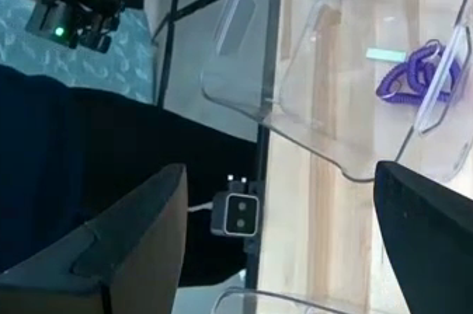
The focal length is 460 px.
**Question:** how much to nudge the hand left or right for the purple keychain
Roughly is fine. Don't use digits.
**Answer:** right: one hundred forty millimetres

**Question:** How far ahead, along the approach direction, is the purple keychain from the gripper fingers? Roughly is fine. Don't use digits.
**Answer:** two hundred ninety-one millimetres

